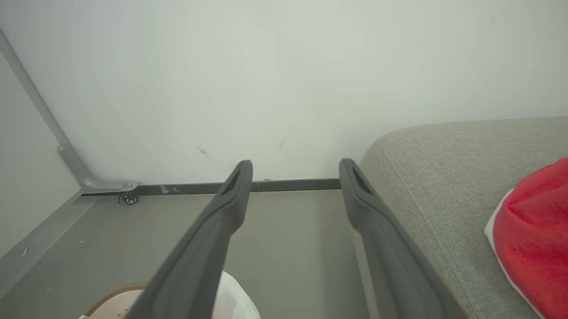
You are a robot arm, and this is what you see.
Of the point at (480,61) and the point at (50,94), the one sitting further away is the point at (50,94).
Looking through the camera, the point at (200,233) is about 2.8 inches away.
Relative to the camera, the point at (128,83) sits at a depth of 25.1 inches.
The distance between the lens and the point at (303,87) is 24.0 inches.
The depth at the point at (326,229) is 25.3 inches.
